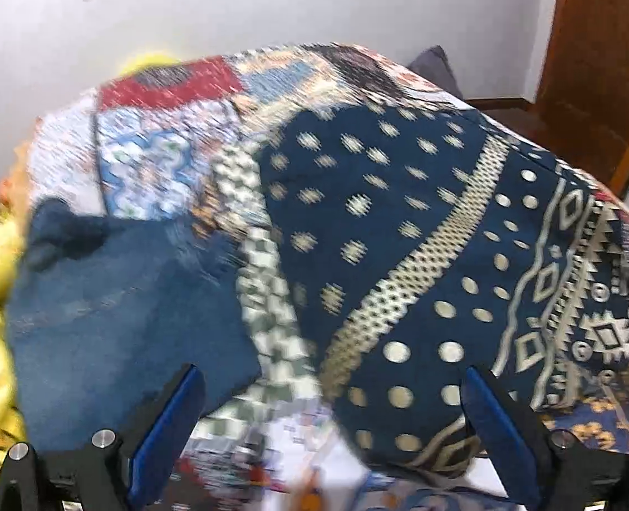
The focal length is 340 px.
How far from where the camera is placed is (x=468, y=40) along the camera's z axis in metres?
1.362

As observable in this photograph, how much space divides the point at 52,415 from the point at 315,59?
1.862 feet

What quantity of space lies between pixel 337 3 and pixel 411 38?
0.404 m

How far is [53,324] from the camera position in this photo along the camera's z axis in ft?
0.772

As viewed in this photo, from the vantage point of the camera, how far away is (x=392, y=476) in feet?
0.461

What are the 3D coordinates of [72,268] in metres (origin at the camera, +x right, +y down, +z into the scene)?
(-0.249, 0.009, 0.287)

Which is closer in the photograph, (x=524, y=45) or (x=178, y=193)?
(x=178, y=193)

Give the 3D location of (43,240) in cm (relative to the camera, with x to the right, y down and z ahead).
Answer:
(-27.6, -2.0, 26.7)

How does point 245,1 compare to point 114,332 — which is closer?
point 114,332

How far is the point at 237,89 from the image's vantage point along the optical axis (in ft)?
1.585

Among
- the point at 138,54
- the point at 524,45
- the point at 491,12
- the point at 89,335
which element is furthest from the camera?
the point at 524,45

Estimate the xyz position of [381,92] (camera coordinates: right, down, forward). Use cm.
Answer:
(10.1, -25.7, 48.5)

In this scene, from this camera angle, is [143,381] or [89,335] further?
[89,335]

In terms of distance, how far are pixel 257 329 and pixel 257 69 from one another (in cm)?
47.6

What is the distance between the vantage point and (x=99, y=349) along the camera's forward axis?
22.8 cm

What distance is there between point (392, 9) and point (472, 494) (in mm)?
1571

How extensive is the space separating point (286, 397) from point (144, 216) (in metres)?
0.298

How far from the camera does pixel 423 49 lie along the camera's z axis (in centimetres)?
134.0

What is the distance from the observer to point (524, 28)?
1369 millimetres

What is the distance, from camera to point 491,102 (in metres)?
1.684

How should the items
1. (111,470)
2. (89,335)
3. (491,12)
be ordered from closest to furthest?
(111,470) < (89,335) < (491,12)

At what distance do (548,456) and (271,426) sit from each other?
0.480 feet

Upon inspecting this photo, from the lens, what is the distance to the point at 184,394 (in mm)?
89
